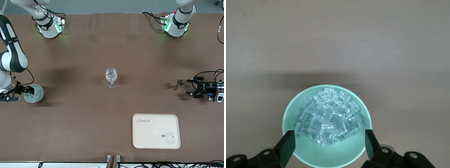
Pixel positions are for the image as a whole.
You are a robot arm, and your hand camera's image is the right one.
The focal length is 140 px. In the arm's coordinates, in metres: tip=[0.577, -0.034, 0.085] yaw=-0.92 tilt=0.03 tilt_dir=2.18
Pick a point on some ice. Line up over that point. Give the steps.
Ice: pixel (327, 117)
Spot straight below the gripper: (332, 116)
Gap right in the image ~ -0.008 m
Gap up in the image ~ -0.003 m
Image right, in the arm's axes = (cos(yaw), sin(yaw)) = (cos(-0.92), sin(-0.92)) = (0.606, -0.796)
Image up, in the arm's axes = (-sin(yaw), cos(yaw)) = (0.796, 0.606)
Move = gap right * image right + gap up * image up = -0.008 * (0.606, -0.796) + (-0.003) * (0.796, 0.606) = (-0.007, 0.005) m
New position = tip + move = (0.577, -0.034) + (-0.007, 0.005) = (0.570, -0.029) m
Distance to move = sqrt((-0.007)**2 + 0.005**2) = 0.009 m
Already lined up (within 0.02 m)? 0.009 < 0.02, so yes
